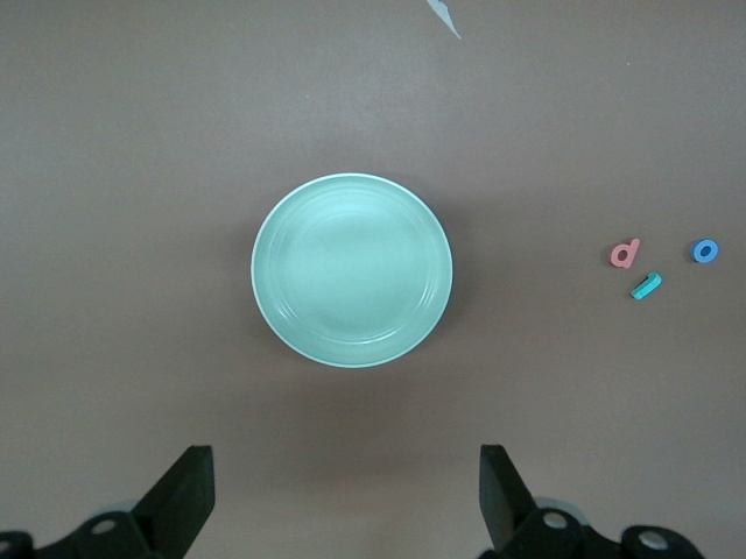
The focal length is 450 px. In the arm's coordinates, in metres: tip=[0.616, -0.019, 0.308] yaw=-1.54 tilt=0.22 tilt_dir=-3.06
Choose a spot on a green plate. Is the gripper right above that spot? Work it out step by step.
Green plate: pixel (353, 268)
Spot straight below the gripper: (362, 254)
Gap right in the picture ≈ -0.008 m
Gap up in the picture ≈ -0.014 m
Picture right, in the arm's axes = (cos(yaw), sin(yaw)) = (cos(-1.54), sin(-1.54)) = (0.031, -1.000)
Picture up, in the arm's axes = (-sin(yaw), cos(yaw)) = (1.000, 0.031)
Move = gap right · picture right + gap up · picture up = -0.008 · (0.031, -1.000) + (-0.014) · (1.000, 0.031) = (-0.014, 0.008) m
Target = tip + move = (0.616, -0.019) + (-0.014, 0.008) = (0.602, -0.011) m
Length of the move = √((-0.014)² + 0.008²) = 0.016 m
Lined up (within 0.02 m)? 0.016 < 0.02, so yes
